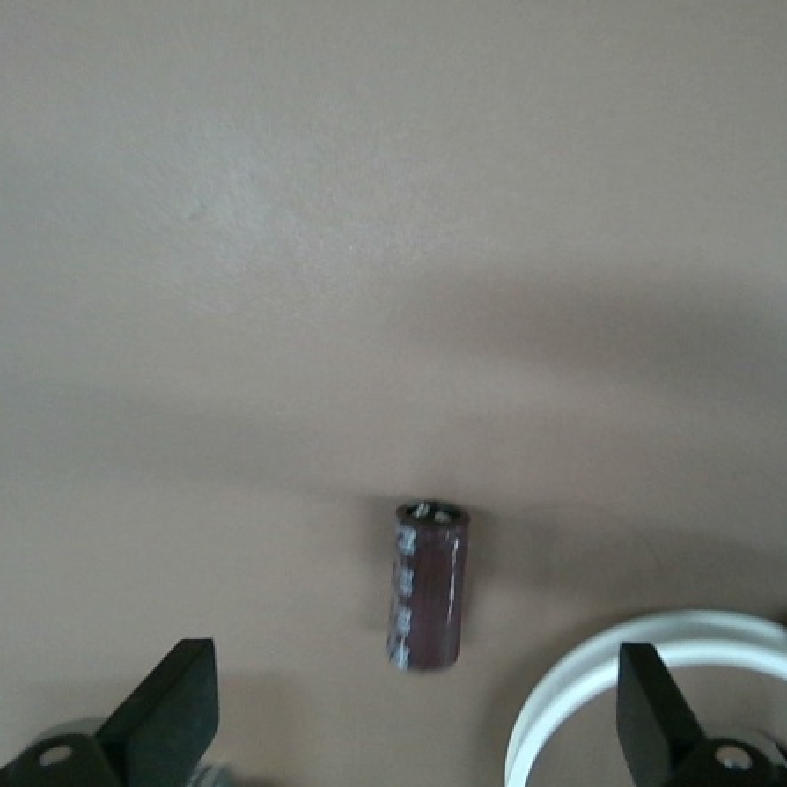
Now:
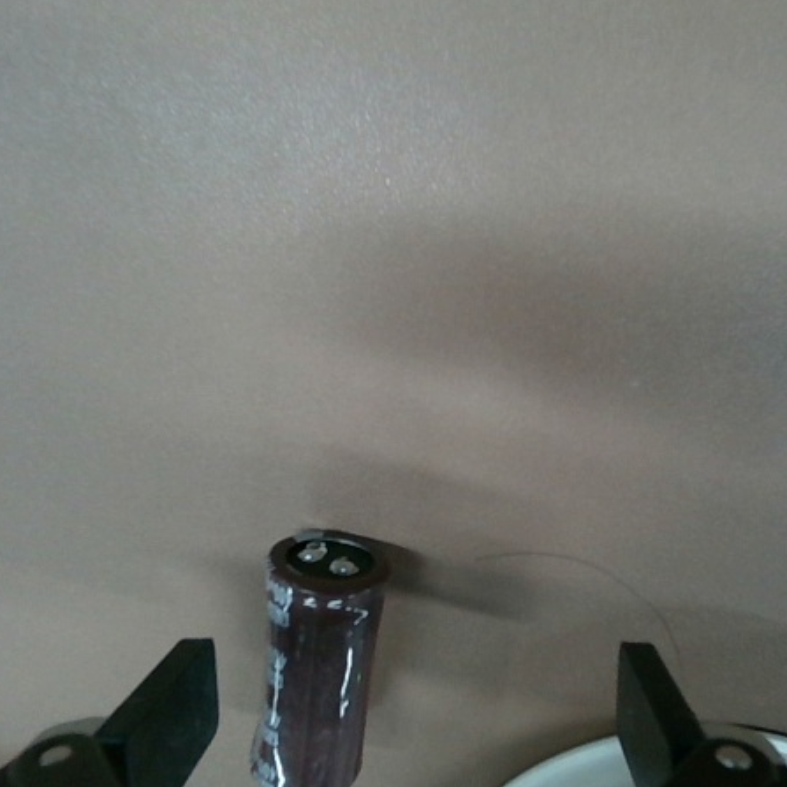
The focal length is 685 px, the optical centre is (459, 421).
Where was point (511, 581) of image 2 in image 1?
[546, 523]
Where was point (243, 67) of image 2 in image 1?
[363, 221]
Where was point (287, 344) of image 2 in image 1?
[395, 382]
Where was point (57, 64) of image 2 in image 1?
[251, 228]
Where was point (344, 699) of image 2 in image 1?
[451, 602]
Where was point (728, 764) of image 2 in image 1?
on the gripper
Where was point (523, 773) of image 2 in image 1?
[565, 656]
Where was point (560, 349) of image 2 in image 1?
[564, 371]
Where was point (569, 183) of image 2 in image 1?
[561, 273]
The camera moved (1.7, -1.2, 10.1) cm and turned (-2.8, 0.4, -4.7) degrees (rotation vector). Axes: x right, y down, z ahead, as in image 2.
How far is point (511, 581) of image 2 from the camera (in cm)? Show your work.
Same point in image 1: (546, 523)
Lens distortion: small
Corrected for the turn = (546, 523) rotated by (2.8, -0.4, 4.7) degrees = (533, 495)
Parallax in y = 495 − 581 = -86 px
Pixels from centre = 495 − 421 = 74 px
Depth = (focal length × move down − pixels from centre × move ahead) ÷ parallax = (685 × (-1.2) − 74 × 10.1) ÷ (-86) = (-822 − 747.4) ÷ (-86) = -1569.4 ÷ (-86) = 18.2 cm
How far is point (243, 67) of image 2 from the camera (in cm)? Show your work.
Same point in image 1: (363, 221)
Lens distortion: small
Corrected for the turn = (363, 221) rotated by (2.8, -0.4, 4.7) degrees = (375, 176)
Parallax in x = 375 − 243 = 132 px
Pixels from centre = 375 − 459 = -84 px
Depth = (focal length × move right − pixels from centre × move ahead) ÷ parallax = (685 × 1.7 − (-84) × 10.1) ÷ 132 = (1164.5 − (-848.4)) ÷ 132 = 2012.9 ÷ 132 = 15.2 cm
